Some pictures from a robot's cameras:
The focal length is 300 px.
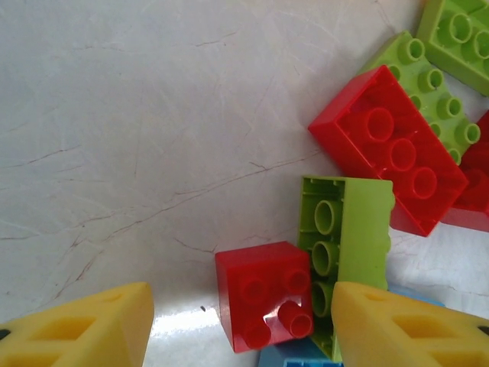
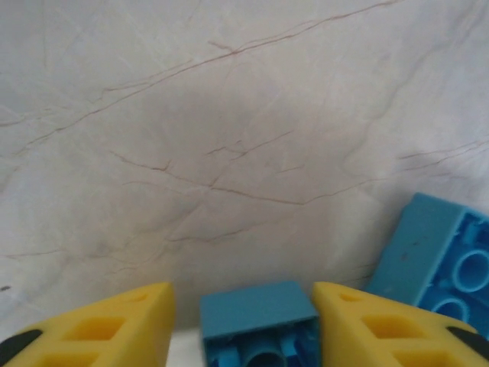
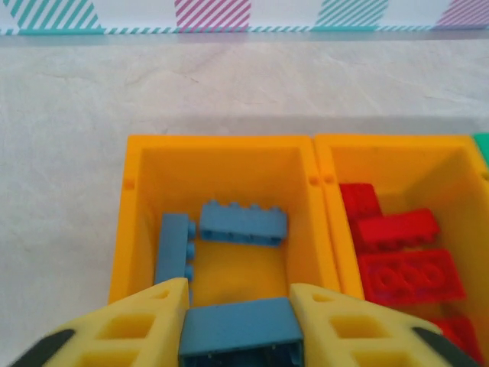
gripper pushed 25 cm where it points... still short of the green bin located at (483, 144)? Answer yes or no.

No

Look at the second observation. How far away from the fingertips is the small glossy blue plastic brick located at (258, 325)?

1.7 cm

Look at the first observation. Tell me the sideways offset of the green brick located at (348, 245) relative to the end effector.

3.6 cm to the right

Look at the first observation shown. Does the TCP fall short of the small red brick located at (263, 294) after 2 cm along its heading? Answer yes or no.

No

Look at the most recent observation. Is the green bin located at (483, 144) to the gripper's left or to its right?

Right

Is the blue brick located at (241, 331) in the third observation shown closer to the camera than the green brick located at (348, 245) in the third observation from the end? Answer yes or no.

Yes

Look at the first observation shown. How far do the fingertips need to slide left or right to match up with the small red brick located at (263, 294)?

0.8 cm to the right

